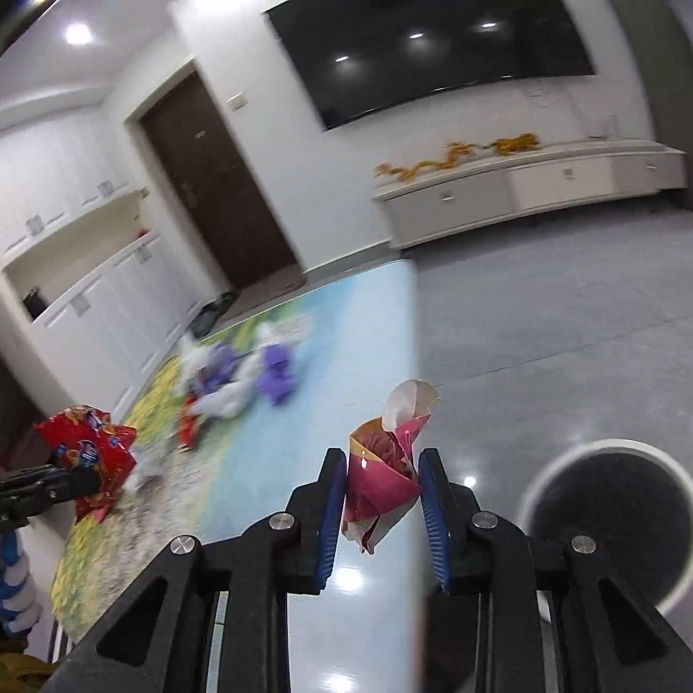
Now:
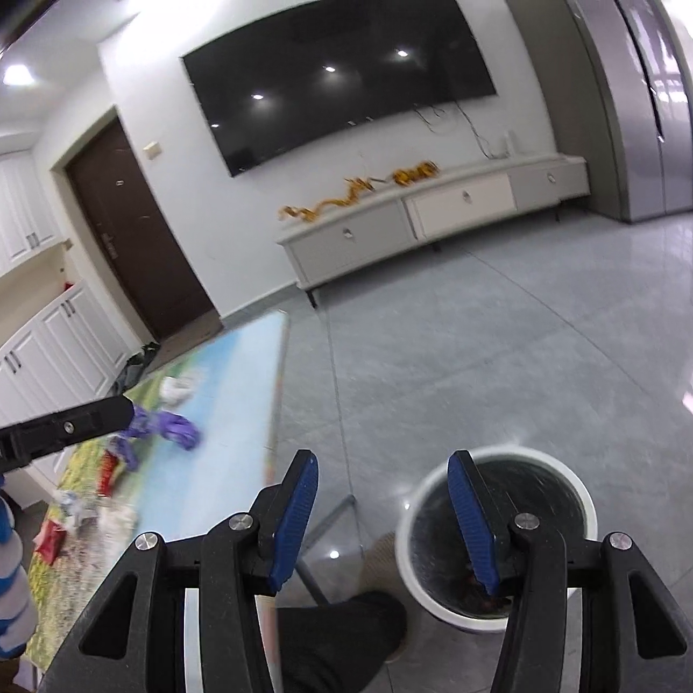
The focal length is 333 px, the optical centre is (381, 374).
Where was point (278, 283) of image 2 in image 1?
[370, 241]
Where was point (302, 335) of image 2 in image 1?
hidden
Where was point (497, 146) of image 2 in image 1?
[598, 127]
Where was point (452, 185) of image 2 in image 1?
[554, 162]
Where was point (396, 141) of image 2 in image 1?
[497, 109]
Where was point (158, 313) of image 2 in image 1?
[238, 262]
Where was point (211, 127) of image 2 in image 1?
[302, 80]
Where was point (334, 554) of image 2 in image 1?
hidden
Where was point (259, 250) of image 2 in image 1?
[351, 207]
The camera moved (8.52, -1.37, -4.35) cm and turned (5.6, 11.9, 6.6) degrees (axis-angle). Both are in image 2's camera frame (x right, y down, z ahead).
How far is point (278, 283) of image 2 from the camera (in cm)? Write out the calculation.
In image 1: (370, 241)
Lens distortion: too large to triangulate
Depth by eye: about 188.4 cm
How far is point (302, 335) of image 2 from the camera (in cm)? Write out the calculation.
In image 1: hidden, so can't triangulate
Depth by eye: about 151.3 cm
